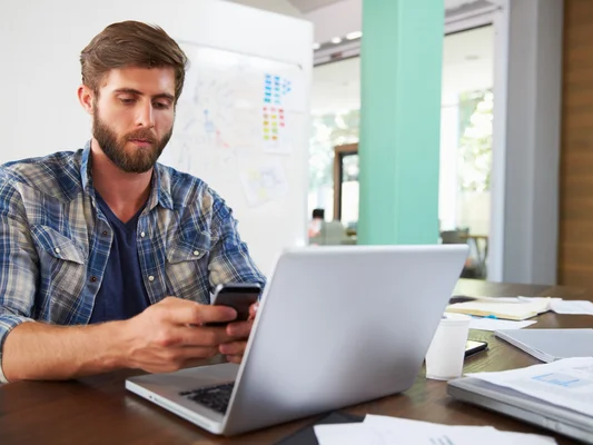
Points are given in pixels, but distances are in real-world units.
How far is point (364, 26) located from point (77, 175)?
2.27 meters

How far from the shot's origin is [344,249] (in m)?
0.64

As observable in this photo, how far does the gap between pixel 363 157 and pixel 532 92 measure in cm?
152

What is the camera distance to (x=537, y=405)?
687 millimetres

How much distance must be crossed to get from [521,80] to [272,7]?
5.90ft

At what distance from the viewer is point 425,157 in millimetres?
3161

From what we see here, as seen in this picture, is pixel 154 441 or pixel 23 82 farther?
pixel 23 82

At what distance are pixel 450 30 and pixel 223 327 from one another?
4311 mm

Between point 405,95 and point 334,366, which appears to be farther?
point 405,95

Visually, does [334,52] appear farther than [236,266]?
Yes

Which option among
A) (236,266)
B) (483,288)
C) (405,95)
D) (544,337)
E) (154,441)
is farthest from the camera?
(405,95)

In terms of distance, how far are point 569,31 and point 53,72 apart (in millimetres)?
3499

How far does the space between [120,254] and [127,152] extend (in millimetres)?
230

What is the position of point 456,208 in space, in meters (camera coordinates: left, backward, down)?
(-2.01, -7.51, -0.17)

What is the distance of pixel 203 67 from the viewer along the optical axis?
268cm

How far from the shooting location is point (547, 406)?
68 centimetres

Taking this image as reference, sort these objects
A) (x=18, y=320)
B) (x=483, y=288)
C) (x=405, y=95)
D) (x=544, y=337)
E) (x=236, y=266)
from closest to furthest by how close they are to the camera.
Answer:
(x=18, y=320), (x=544, y=337), (x=236, y=266), (x=483, y=288), (x=405, y=95)

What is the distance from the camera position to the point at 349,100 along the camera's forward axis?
27.8 feet

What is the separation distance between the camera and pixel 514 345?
3.74ft

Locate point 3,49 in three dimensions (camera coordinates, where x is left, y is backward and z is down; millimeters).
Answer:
(1067, -2161, -631)

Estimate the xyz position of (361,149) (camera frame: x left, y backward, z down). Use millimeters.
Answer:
(-347, -3213, -392)

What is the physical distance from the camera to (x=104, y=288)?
4.20ft

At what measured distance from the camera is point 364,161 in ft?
10.5
